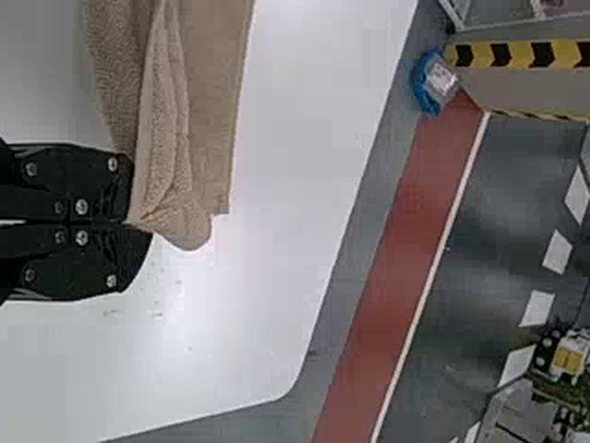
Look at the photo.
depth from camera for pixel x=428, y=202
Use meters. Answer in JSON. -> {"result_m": 2.62}
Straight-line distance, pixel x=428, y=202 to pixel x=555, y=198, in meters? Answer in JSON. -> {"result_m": 3.65}
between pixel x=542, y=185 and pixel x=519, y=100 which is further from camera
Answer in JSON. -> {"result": "pixel x=542, y=185"}
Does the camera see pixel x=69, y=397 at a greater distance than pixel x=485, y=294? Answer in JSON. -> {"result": false}
